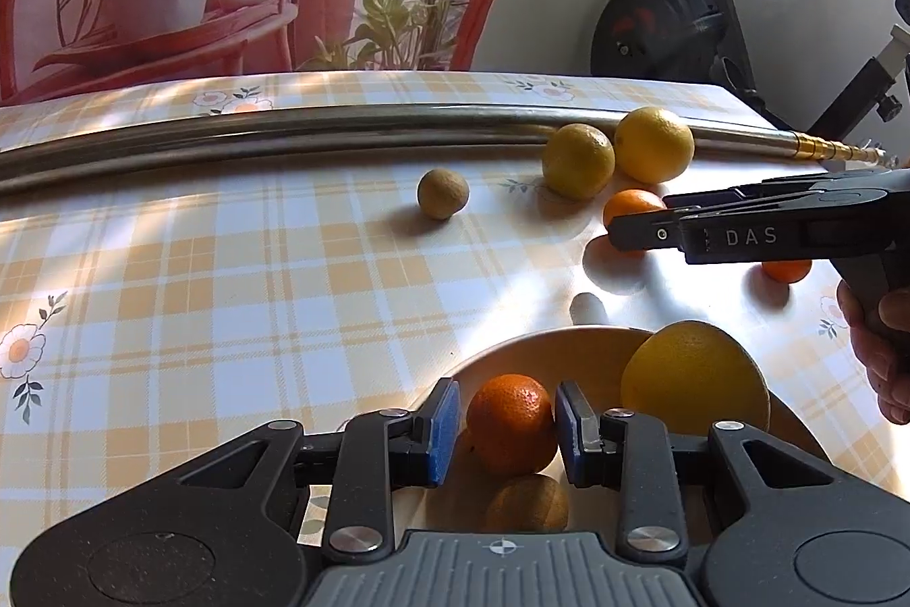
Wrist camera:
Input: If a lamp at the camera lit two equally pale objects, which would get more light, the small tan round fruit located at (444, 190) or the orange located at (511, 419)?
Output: the orange
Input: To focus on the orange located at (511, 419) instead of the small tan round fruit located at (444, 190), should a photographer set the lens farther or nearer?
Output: nearer
